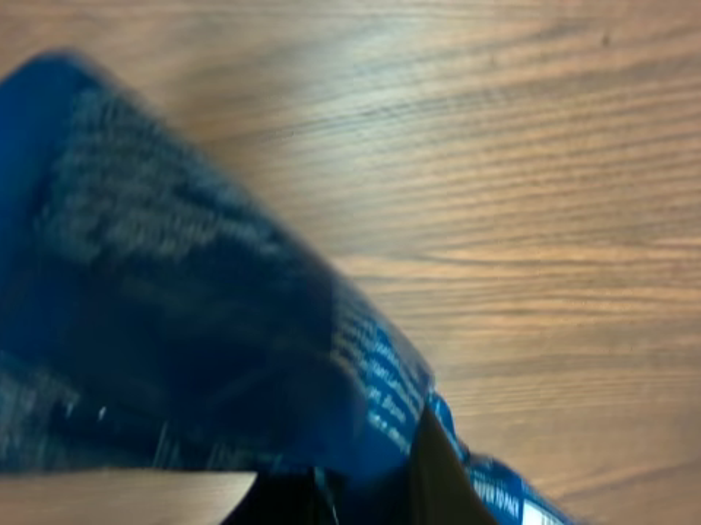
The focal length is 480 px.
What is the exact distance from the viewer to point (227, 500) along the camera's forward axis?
0.976 ft

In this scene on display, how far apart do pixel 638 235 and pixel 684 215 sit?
0.031m

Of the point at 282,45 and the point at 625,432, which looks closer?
the point at 282,45

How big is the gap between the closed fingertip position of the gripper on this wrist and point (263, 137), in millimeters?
182

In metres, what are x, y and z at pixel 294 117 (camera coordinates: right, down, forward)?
(-0.028, -0.074, 0.241)

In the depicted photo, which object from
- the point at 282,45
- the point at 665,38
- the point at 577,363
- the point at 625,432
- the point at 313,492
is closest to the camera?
the point at 313,492

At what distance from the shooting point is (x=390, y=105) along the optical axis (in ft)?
0.806

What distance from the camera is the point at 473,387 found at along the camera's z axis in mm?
298

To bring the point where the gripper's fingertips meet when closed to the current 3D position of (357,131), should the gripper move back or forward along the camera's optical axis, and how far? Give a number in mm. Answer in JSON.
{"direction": "forward", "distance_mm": 152}

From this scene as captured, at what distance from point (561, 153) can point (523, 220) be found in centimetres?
4.2

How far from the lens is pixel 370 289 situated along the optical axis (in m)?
0.272

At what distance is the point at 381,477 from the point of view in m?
0.067

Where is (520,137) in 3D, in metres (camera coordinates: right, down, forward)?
(0.093, -0.068, 0.259)

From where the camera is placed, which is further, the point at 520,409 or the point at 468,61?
the point at 520,409

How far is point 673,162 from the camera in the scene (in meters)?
0.274

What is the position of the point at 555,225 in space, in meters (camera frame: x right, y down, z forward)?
(0.120, -0.022, 0.275)

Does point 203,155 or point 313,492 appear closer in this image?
point 313,492

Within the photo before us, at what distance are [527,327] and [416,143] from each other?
133 millimetres

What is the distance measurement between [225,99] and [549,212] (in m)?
0.188

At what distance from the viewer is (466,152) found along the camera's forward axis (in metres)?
0.257

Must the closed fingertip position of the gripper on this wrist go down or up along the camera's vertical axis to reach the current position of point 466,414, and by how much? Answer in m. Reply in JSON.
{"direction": "down", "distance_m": 0.064}

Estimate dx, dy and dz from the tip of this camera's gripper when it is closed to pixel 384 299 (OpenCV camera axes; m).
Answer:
(0.020, -0.013, 0.179)

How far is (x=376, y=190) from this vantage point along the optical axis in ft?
0.842

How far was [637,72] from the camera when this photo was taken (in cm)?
25.7

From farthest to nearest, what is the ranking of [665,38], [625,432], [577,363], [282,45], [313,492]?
[625,432], [577,363], [665,38], [282,45], [313,492]

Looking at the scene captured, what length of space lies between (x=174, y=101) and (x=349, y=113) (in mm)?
87

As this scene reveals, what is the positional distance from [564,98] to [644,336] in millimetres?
164
